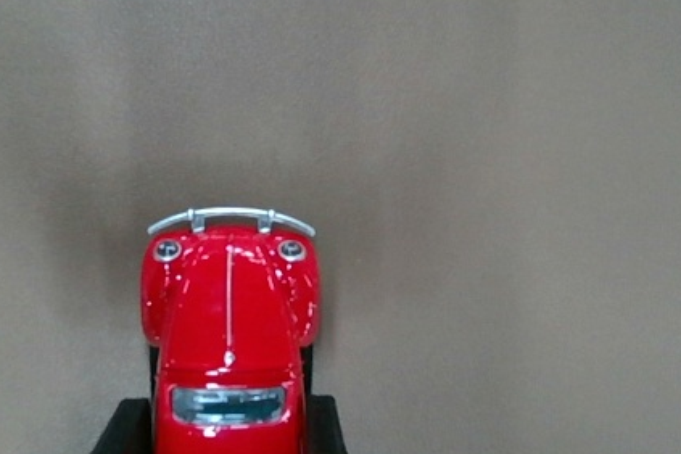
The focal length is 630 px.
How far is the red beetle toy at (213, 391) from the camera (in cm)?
14.0
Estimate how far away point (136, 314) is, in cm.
17.3
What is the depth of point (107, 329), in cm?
17.3
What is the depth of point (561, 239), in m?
0.18
